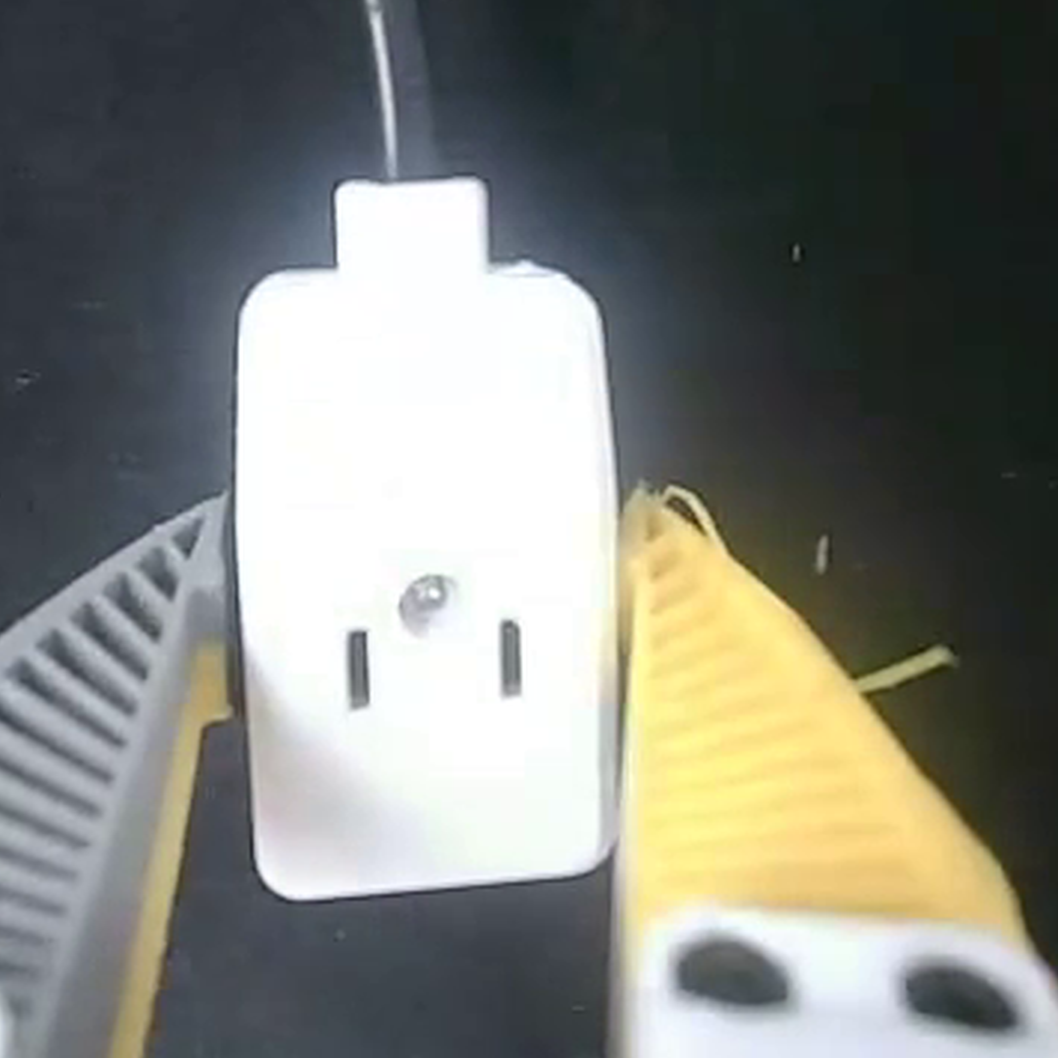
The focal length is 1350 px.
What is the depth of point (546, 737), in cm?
11.0
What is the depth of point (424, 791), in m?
0.110
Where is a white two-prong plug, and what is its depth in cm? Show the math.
Pixel: (424, 442)
Endpoints: (415, 184), (437, 887)
Apparent size = sqrt((437 - 415)^2 + (887 - 184)^2) = 703 px
Physical size: about 5.8 cm
Distance from the camera = focal length * physical size / apparent size = 1350 * 5.8 / 703 = 11.1 cm
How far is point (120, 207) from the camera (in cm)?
14.0
